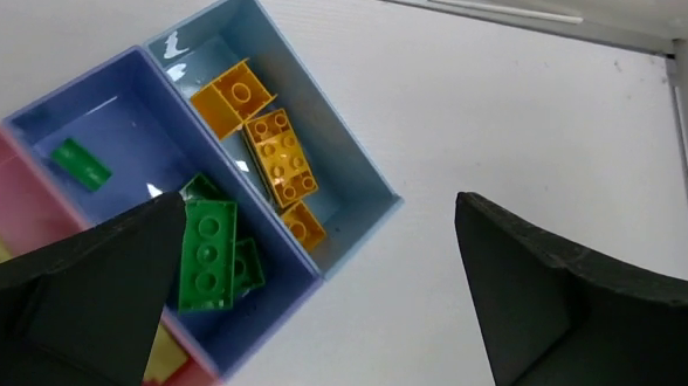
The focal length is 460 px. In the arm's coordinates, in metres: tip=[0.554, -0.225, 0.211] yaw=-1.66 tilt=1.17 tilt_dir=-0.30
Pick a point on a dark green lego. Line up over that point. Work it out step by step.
Dark green lego: pixel (207, 263)
Where the gripper would land: (217, 230)
Gap right in the picture ≈ -0.004 m
Gap up in the picture ≈ -0.019 m
Picture right, in the arm's axes = (cos(yaw), sin(yaw)) = (cos(-1.66), sin(-1.66)) = (-0.089, -0.996)
Picture up, in the arm's axes = (-sin(yaw), cos(yaw)) = (0.996, -0.089)
Move = gap right * picture right + gap up * picture up = -0.004 * (-0.089, -0.996) + (-0.019) * (0.996, -0.089) = (-0.019, 0.006) m
Goal = tip + move = (0.554, -0.225) + (-0.019, 0.006) = (0.535, -0.219) m
Length of the move = sqrt((-0.019)^2 + 0.006^2) = 0.01992 m
Lined up already (within 0.02 m)? 0.01992 < 0.02, so yes
